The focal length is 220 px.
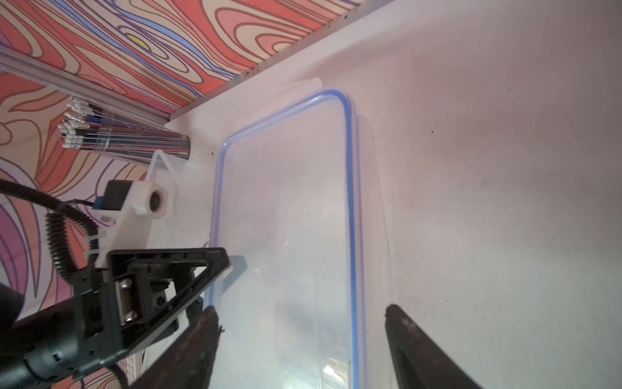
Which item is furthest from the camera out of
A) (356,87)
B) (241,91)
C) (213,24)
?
(241,91)

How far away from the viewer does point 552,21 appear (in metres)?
0.145

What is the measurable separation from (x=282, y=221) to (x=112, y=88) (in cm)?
58.5

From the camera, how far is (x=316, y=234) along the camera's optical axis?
237mm

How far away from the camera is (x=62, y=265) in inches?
6.49

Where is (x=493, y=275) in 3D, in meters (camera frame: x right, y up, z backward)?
(0.129, -0.050, -0.145)

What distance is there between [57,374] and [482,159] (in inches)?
14.24

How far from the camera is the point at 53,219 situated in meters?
0.171

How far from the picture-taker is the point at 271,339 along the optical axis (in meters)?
0.257

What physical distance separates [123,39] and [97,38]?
49 mm

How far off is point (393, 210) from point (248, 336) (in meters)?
0.236

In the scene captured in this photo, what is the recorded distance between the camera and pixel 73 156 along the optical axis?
0.518 metres

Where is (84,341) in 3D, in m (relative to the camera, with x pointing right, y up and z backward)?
(-0.147, -0.094, -0.148)

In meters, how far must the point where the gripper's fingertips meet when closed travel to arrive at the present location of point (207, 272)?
0.111

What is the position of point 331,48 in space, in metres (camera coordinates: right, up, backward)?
(0.038, 0.167, -0.266)

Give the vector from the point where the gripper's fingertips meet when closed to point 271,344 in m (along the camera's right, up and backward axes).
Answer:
(-0.035, -0.113, -0.161)

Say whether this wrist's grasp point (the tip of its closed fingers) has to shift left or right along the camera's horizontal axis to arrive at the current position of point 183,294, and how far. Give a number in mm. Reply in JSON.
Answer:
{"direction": "left", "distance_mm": 91}

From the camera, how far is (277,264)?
26.6cm

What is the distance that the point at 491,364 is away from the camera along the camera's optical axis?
5.51 inches

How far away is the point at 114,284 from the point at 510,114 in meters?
0.298

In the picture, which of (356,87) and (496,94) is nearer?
(496,94)

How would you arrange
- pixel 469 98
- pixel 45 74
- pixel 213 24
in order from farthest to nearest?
pixel 45 74
pixel 213 24
pixel 469 98

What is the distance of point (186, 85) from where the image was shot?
49.0 centimetres

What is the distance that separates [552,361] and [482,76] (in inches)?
6.95

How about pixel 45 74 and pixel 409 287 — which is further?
pixel 45 74

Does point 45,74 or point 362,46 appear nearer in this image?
point 362,46

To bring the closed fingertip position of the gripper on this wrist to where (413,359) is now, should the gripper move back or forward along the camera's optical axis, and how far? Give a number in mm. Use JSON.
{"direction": "back", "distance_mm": 22}
